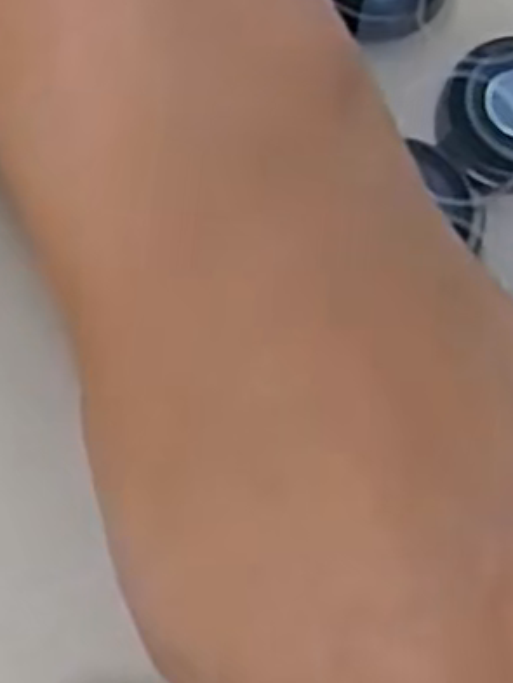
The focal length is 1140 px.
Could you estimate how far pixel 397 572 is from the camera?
0.498 ft

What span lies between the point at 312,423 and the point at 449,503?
22mm

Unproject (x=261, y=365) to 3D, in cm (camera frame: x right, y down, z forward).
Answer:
(0.1, 0.3, 14.3)

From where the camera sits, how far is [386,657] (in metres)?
0.15

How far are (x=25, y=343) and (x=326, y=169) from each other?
4.00 inches

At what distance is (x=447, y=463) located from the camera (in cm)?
15.3

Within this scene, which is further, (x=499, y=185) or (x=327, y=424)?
(x=499, y=185)

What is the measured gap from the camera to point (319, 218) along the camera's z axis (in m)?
0.14

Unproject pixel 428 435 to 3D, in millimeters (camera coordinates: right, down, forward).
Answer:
(22, 12, 150)

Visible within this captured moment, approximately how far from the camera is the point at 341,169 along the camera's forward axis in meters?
0.14

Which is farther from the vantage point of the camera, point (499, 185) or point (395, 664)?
point (499, 185)

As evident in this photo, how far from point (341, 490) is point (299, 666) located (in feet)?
0.08

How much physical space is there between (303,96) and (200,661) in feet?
0.25

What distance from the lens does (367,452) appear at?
148 mm

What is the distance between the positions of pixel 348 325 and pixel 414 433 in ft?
0.06

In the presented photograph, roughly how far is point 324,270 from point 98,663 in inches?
4.22

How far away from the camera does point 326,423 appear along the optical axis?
0.15m

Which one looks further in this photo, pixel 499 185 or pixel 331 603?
pixel 499 185

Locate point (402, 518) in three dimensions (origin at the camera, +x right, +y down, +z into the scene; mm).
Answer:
(19, 23, 151)

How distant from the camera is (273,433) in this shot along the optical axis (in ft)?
0.48

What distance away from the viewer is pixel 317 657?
153mm
